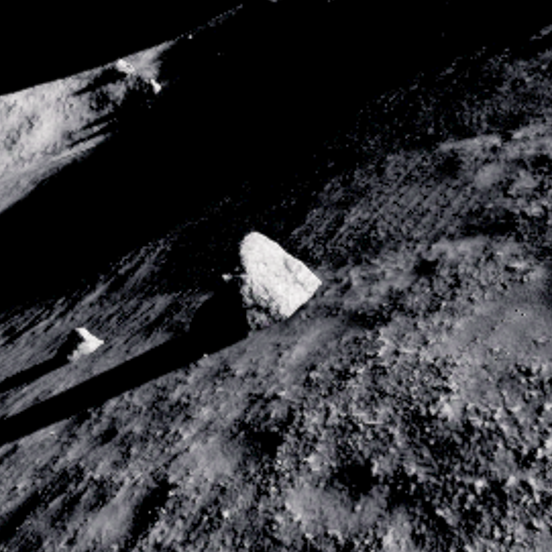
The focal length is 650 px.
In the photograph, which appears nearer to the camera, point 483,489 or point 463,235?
point 483,489

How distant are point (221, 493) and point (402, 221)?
20.0 ft

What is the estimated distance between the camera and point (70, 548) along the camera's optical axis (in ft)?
17.9

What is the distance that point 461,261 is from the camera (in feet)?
24.0

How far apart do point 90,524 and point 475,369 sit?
3510mm

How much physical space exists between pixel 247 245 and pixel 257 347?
6.16 ft

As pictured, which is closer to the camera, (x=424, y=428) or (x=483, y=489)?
(x=483, y=489)

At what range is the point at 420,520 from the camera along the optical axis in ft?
11.8

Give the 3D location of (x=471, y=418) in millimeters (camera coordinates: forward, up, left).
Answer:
(4292, -992, -1363)

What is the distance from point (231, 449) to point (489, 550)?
3.01 metres

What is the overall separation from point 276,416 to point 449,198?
17.1 feet

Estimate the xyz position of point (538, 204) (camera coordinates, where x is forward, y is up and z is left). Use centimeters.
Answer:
(777, 87, -324)

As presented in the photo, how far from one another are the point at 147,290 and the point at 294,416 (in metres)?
10.7

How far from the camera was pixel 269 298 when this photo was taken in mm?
8698

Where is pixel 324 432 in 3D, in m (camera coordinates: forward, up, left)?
(5.11, -1.26, -0.40)

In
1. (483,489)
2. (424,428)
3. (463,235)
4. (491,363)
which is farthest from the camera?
(463,235)

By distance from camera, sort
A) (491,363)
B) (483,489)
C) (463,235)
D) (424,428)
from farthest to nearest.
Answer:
(463,235) > (491,363) > (424,428) > (483,489)

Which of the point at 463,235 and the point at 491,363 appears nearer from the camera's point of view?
the point at 491,363

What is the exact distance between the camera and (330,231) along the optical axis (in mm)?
11708

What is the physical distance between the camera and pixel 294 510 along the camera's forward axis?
4317mm

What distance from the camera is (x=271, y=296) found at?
343 inches

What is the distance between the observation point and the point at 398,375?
5418 millimetres

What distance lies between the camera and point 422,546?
3.37m
